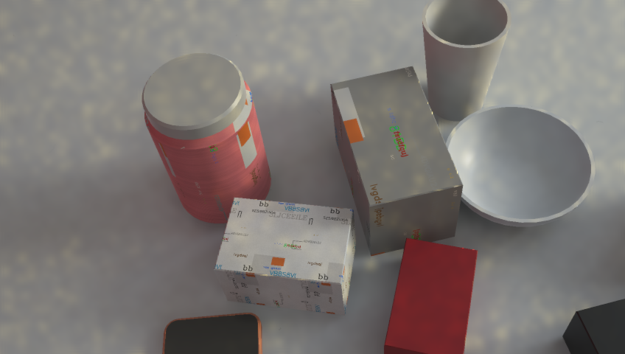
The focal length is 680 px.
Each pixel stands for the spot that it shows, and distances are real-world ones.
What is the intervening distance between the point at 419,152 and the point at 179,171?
18.2 cm

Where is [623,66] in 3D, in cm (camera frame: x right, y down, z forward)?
(29.3, -10.4, 64.1)

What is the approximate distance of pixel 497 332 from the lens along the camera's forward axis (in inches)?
19.84

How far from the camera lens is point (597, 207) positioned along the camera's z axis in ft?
1.827

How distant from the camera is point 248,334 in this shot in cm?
51.1

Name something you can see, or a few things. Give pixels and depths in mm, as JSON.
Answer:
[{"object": "bowl", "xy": [521, 164], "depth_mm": 583}, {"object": "cup", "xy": [462, 64], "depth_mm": 550}, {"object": "box", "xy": [287, 255], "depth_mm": 495}, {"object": "jar", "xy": [206, 133], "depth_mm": 483}]

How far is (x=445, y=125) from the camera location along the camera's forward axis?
620 mm

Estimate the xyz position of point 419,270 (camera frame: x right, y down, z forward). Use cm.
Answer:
(7.9, 6.9, 50.2)

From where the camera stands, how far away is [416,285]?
1.624 feet

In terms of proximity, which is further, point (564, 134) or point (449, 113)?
point (449, 113)

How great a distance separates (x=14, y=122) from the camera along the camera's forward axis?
0.669 meters

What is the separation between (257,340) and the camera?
0.508 metres

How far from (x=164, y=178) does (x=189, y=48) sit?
16.5cm

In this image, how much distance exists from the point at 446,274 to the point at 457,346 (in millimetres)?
55

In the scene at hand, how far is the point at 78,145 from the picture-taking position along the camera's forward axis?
64.4 cm

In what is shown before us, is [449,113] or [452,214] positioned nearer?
[452,214]

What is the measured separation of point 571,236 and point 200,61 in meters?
0.322

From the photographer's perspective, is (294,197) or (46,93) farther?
(46,93)
